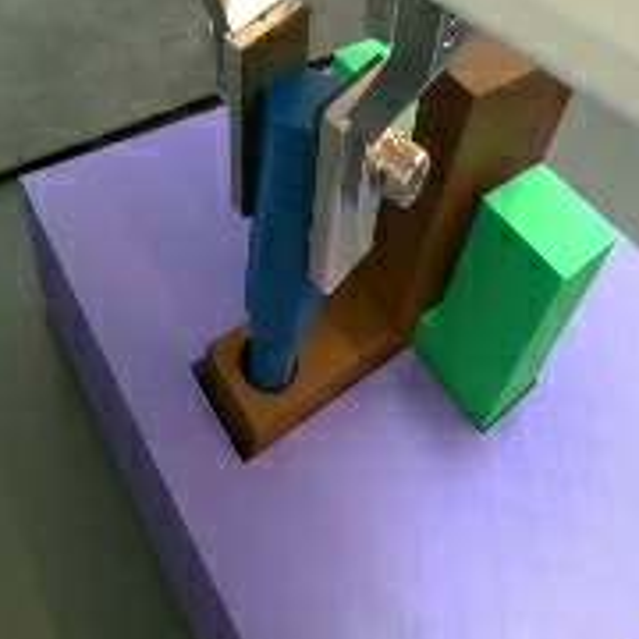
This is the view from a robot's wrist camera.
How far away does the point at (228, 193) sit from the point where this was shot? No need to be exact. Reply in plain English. That's 236 millimetres.
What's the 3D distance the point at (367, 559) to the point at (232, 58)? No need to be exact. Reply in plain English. They're about 108 millimetres apart.
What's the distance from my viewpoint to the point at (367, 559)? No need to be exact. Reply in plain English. Around 161 millimetres.
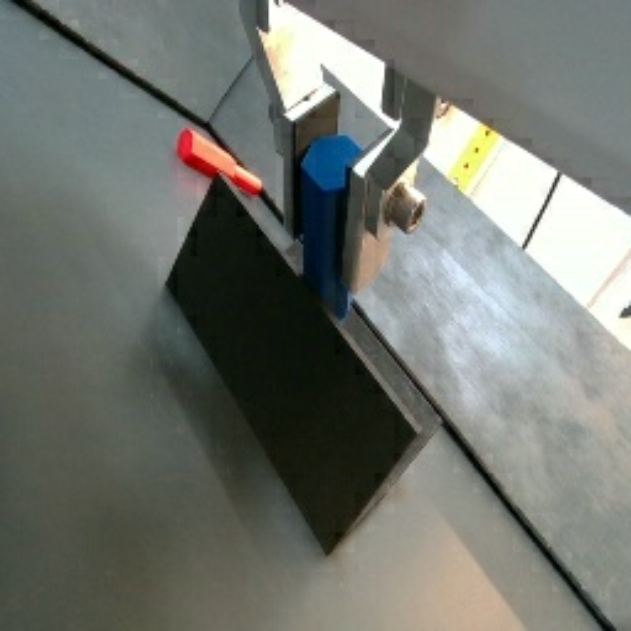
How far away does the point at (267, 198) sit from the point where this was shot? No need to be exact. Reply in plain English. That's 447 millimetres.
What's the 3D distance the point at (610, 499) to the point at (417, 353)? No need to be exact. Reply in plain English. They're about 177 millimetres apart.
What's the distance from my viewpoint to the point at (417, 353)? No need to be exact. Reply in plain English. Around 368 millimetres.
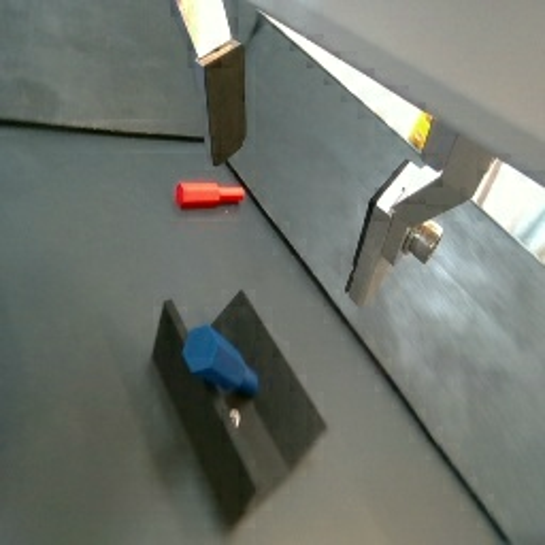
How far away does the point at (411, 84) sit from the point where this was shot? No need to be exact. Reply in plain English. That's 75 millimetres.
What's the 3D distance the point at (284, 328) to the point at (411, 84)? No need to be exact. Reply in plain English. They're about 299 millimetres apart.
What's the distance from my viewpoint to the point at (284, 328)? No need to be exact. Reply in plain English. Around 364 millimetres.
